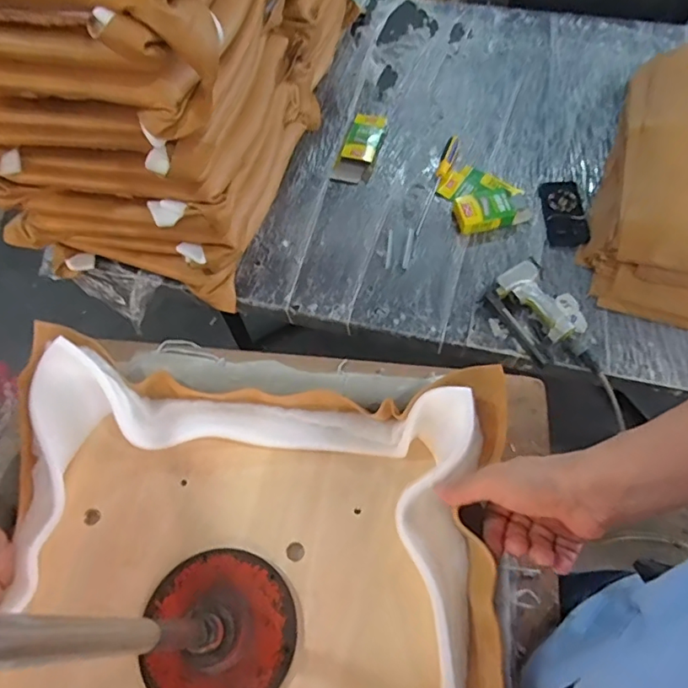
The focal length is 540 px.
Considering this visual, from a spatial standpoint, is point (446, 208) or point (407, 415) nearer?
point (407, 415)

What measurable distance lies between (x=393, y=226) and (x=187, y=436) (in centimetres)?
71.4

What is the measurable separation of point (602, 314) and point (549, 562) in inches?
27.16

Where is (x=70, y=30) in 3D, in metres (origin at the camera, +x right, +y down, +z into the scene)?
(-0.349, -0.400, 0.685)

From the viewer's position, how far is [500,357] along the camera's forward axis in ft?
3.363

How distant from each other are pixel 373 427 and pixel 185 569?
9.31 inches

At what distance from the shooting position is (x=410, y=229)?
1140mm

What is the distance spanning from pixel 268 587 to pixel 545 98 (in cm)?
126.5

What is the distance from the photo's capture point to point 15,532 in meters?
0.526

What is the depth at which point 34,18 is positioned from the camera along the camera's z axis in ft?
2.232

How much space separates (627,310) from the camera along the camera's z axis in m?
1.047

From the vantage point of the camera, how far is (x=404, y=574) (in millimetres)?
526

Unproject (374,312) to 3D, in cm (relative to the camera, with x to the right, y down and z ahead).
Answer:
(6.0, -6.2, 105.1)

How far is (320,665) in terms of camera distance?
495 mm

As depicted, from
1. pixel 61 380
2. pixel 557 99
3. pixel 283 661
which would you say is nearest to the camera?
pixel 283 661

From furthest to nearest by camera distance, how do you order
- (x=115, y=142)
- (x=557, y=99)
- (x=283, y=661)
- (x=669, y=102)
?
1. (x=557, y=99)
2. (x=669, y=102)
3. (x=115, y=142)
4. (x=283, y=661)

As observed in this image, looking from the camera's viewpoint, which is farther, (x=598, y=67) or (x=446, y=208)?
(x=598, y=67)

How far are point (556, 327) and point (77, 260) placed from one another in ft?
3.205

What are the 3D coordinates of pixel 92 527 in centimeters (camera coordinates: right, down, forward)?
(-26.1, 19.0, 55.7)

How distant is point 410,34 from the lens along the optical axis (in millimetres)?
1409

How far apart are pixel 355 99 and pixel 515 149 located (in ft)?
1.333

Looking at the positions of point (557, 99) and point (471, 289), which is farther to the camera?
point (557, 99)

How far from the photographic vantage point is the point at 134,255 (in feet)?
3.522
